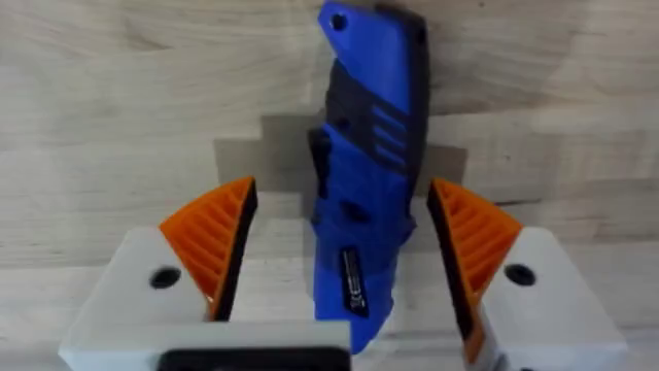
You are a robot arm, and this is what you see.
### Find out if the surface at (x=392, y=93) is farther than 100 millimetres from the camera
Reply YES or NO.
YES

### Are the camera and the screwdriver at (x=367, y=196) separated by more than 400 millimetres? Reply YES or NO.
NO

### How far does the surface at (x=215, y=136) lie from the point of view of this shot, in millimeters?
214 millimetres

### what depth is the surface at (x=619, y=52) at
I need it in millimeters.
184 millimetres

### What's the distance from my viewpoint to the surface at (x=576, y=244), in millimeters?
242 millimetres

